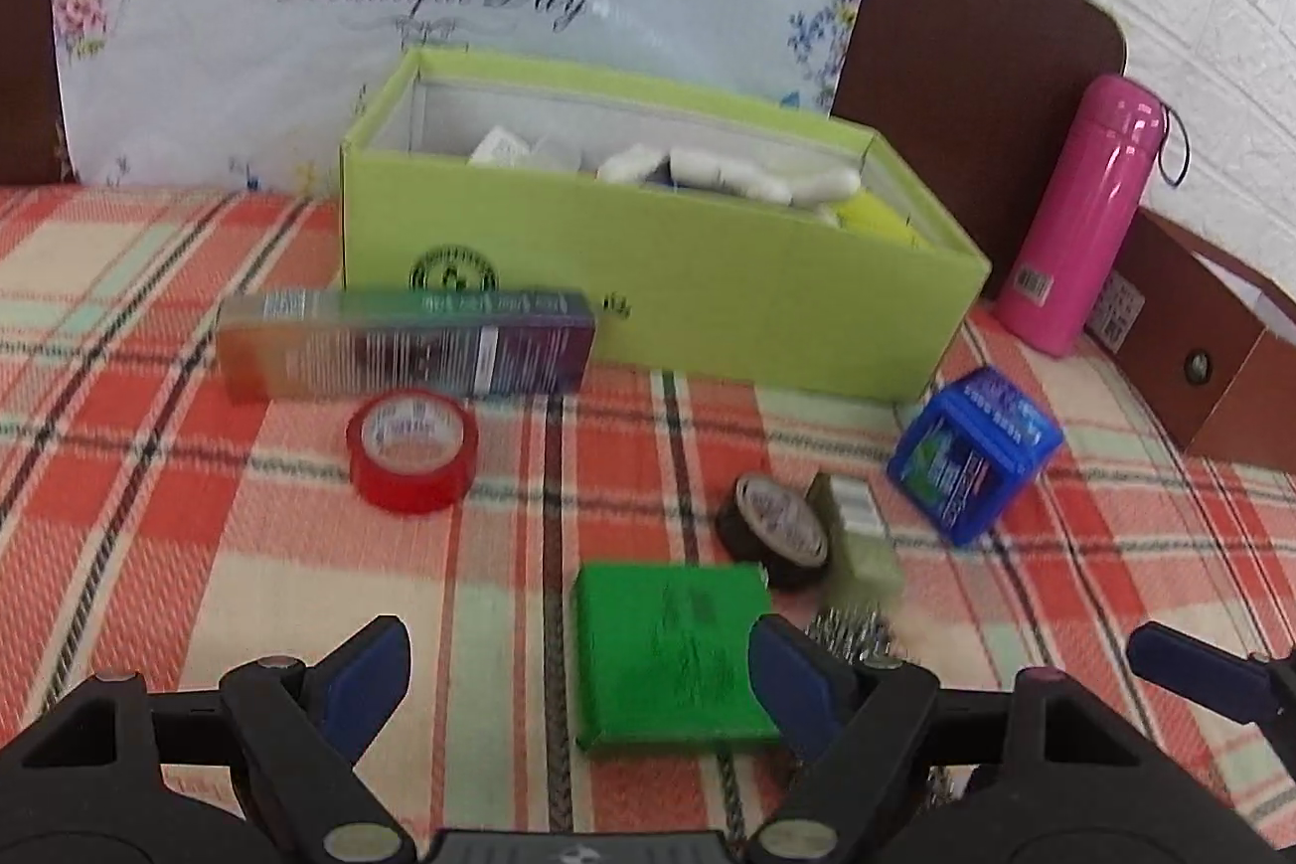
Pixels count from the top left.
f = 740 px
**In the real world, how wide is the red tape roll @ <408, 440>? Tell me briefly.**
That'd be about 4.4 cm.

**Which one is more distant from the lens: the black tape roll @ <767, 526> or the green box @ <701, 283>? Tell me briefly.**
It would be the green box.

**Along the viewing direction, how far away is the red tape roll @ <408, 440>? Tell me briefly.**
About 25.2 cm from the camera.

